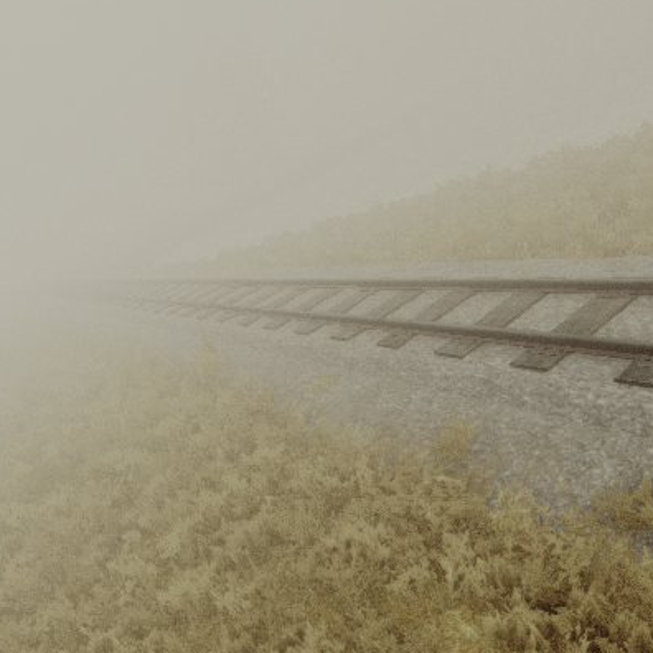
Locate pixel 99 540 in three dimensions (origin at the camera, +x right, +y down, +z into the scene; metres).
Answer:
(-3.19, 2.99, 6.78)

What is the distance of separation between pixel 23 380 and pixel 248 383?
10331 millimetres

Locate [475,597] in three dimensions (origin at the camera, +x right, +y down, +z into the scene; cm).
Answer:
(129, 238, 447)

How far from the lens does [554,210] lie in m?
14.5

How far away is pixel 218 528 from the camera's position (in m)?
6.45

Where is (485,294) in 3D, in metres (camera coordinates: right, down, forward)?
(2.59, -0.46, 9.26)

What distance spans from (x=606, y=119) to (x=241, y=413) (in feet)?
80.9

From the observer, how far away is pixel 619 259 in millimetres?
9197

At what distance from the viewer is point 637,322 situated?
6854 mm

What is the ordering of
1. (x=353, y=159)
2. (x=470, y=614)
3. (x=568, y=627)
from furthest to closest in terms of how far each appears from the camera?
(x=353, y=159) → (x=470, y=614) → (x=568, y=627)

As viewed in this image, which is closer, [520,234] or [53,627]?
[53,627]

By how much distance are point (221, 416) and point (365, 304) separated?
12.4ft

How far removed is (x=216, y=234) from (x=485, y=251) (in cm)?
2887

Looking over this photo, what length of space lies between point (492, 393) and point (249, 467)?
3644mm

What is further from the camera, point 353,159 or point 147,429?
point 353,159

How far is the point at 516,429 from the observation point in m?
5.85

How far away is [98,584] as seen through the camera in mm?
5452

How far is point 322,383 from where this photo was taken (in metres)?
8.34

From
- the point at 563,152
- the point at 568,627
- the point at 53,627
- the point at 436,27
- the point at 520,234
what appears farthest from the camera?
the point at 436,27

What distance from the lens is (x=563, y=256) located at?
11044 mm

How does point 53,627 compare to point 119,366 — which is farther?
point 119,366
